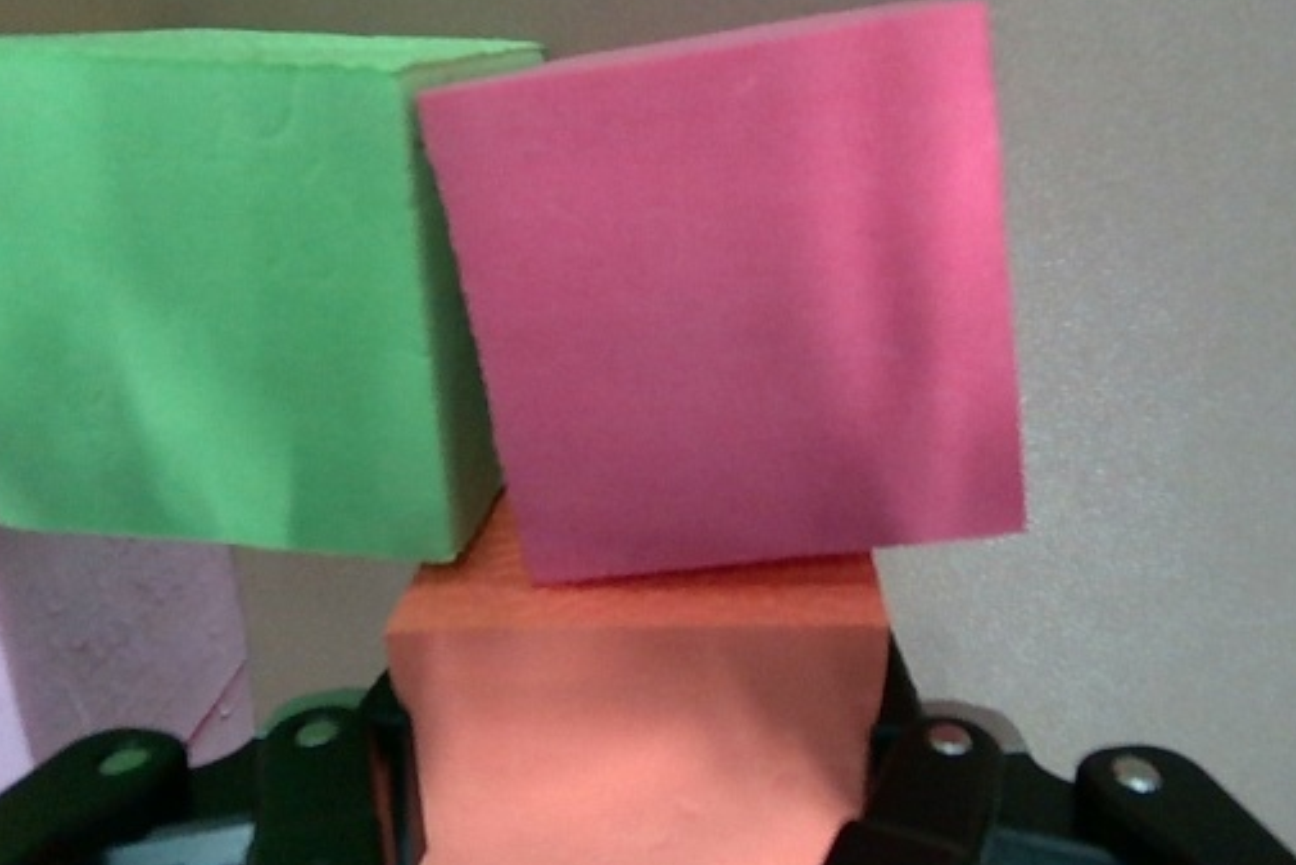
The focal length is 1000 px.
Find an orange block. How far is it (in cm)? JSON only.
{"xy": [640, 737], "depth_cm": 11.7}
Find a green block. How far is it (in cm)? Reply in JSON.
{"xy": [188, 237], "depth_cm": 10.9}
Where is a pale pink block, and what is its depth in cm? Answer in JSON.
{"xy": [34, 640], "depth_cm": 13.6}
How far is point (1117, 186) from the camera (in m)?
0.156
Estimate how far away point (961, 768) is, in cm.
11.0
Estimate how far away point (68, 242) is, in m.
0.110
